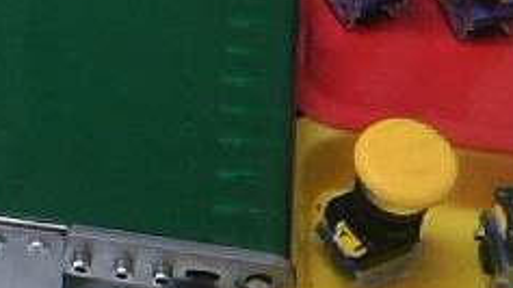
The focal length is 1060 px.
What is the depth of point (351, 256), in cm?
40.5
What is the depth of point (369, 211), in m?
0.394
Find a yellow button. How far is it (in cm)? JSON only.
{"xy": [405, 159], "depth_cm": 38.3}
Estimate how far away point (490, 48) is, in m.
0.518
